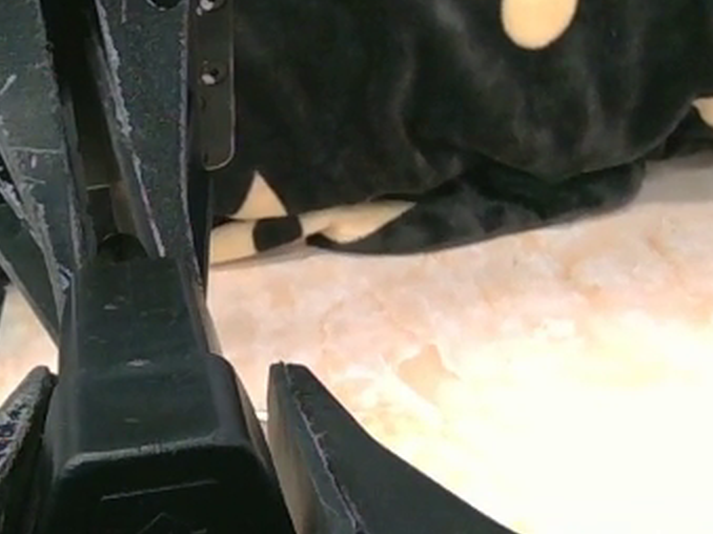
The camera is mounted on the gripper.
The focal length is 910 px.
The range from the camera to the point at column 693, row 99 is 53.8 cm.
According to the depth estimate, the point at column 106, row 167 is 15.0 cm from the camera.
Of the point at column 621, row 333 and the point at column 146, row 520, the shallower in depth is the point at column 146, row 520.
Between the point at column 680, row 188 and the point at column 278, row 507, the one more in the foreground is the point at column 278, row 507.
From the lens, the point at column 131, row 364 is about 10.1 cm away.
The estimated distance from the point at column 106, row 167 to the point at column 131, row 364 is 5.9 cm.
